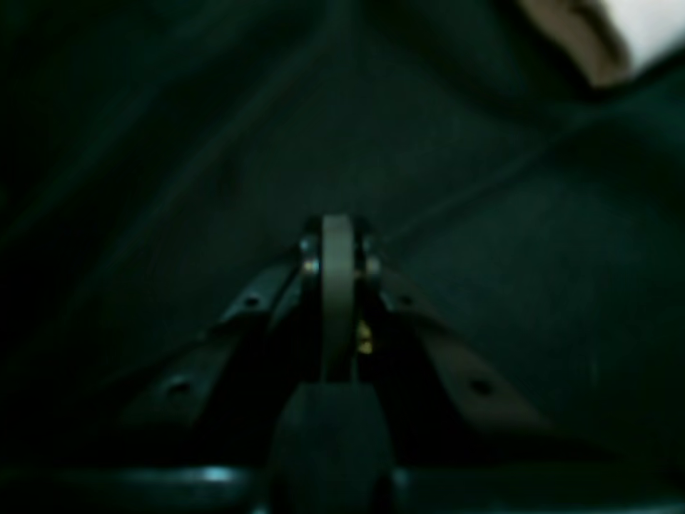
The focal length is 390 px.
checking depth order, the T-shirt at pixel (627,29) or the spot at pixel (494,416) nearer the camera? the spot at pixel (494,416)
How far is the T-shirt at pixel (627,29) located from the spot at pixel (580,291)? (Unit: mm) approx. 97 millimeters
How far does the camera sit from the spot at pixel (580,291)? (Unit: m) approx. 0.146 meters
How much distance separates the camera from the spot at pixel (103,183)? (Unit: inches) approx. 8.1 inches
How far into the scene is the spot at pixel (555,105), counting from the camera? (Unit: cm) approx. 15.7 centimeters
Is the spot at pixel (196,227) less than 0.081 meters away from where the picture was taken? no
